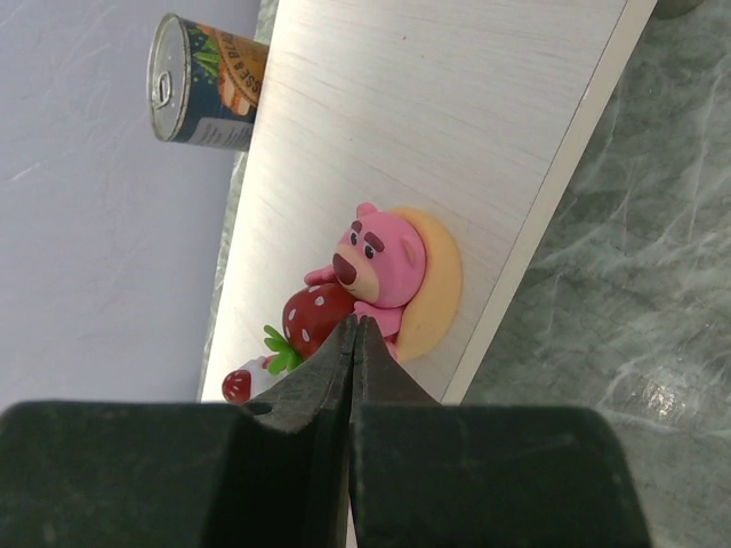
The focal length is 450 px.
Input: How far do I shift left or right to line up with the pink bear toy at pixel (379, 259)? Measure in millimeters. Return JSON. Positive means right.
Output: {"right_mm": 7}
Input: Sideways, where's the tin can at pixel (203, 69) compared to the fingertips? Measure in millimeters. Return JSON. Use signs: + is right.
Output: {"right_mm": -94}
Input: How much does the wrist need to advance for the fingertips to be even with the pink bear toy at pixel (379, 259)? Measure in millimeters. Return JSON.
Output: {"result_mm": 18}
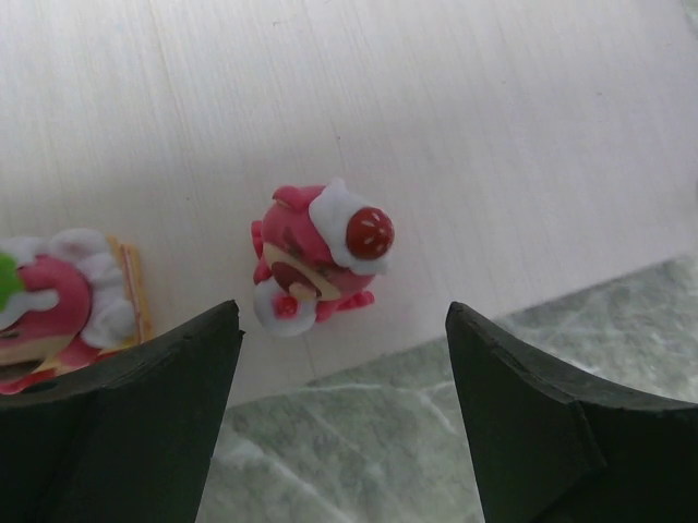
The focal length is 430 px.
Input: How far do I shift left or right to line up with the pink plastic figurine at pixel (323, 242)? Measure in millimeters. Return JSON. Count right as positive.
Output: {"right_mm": -4}
